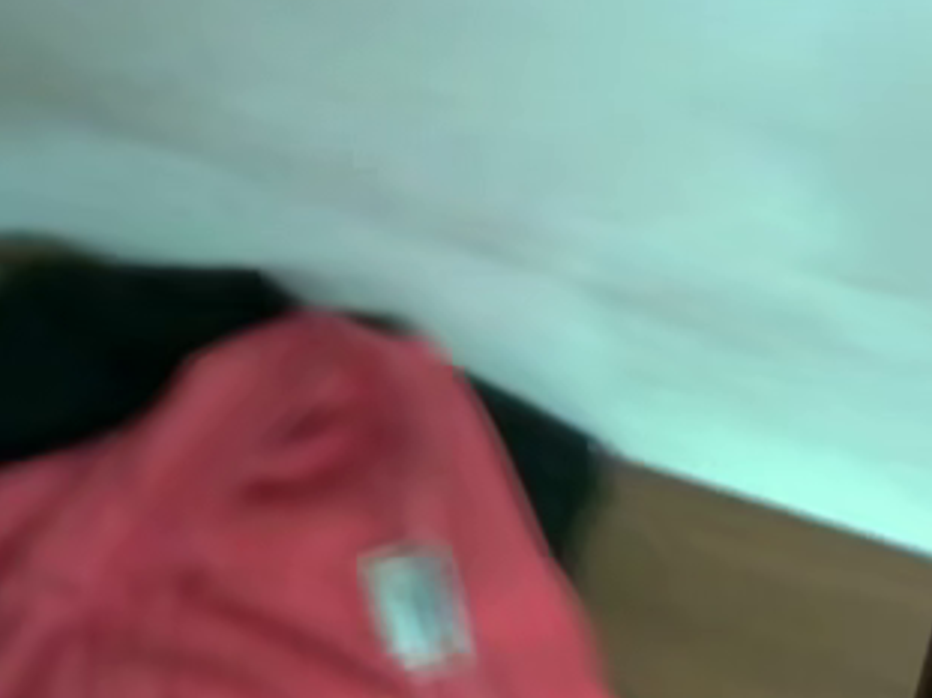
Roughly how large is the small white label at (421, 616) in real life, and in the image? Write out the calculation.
Real size ≈ 4.2 cm
Opposite edges: (403, 545), (436, 673)
Size in the image = √((436 − 403)² + (673 − 545)²) = 132 px
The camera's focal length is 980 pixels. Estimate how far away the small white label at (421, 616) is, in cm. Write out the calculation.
Depth = focal length × real size / size in the image = 980 × 4.2 / 132 = 31.2 cm
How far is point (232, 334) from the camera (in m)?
0.381
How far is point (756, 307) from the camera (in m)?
0.349
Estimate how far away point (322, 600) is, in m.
0.311
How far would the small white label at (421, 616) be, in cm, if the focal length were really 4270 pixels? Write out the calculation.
Depth = focal length × real size / size in the image = 4270 × 4.2 / 132 = 135.9 cm
